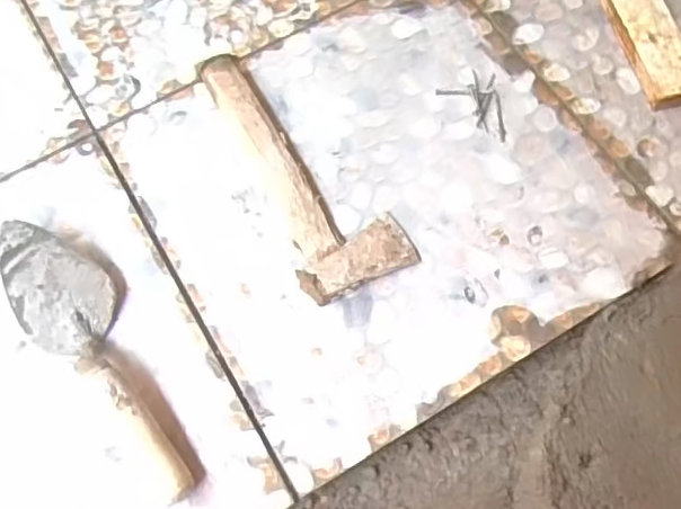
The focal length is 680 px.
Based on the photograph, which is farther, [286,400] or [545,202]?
[545,202]

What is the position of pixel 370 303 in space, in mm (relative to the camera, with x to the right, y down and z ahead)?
(26, 43, 597)

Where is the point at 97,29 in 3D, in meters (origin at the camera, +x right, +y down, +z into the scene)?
(-0.258, -0.238, 0.726)

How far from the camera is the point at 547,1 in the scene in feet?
2.372

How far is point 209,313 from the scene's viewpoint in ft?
1.972

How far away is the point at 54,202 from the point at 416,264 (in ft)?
1.134

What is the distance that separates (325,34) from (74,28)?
0.267m

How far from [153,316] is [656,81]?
0.515m

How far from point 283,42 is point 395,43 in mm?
116

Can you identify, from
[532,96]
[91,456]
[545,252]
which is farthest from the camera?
[532,96]

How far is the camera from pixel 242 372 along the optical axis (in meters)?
0.580

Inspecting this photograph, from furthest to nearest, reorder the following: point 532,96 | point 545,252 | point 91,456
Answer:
1. point 532,96
2. point 545,252
3. point 91,456

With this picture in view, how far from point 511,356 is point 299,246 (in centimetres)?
20.4

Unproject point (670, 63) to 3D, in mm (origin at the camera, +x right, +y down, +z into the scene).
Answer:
(316, -183, 656)

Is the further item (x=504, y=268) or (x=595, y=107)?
(x=595, y=107)

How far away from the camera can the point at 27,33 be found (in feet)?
2.383

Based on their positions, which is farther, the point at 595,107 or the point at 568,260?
the point at 595,107

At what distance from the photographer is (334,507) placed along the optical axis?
21.94 inches

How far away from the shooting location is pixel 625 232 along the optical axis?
613 millimetres

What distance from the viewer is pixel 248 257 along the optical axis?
61.5 cm

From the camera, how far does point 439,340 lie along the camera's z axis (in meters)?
0.583

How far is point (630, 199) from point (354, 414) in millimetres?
319

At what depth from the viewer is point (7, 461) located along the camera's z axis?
554mm
